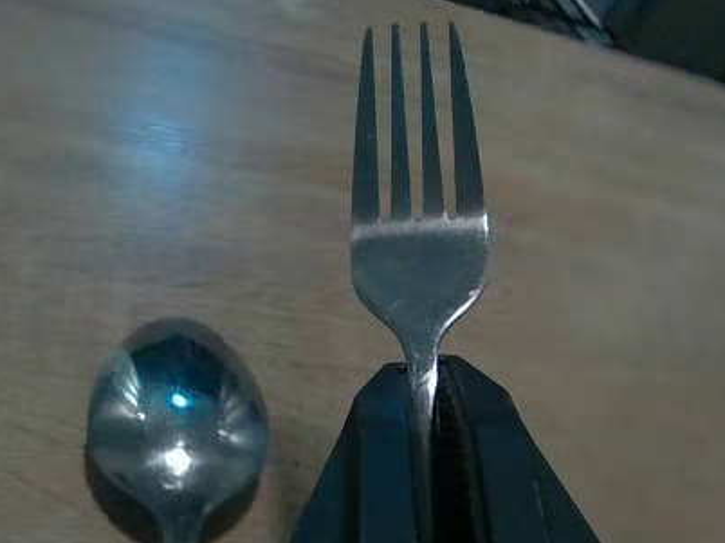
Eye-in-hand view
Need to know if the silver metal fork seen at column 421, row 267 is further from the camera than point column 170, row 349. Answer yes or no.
No
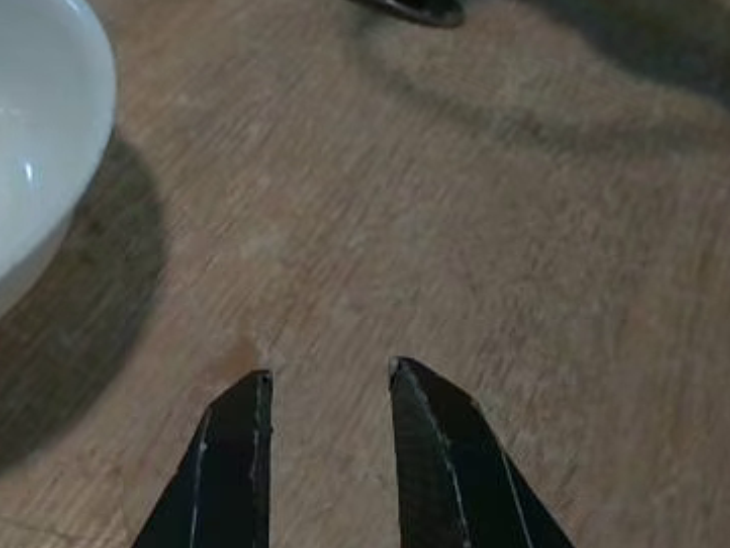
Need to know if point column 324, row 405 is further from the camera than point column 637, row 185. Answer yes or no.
No
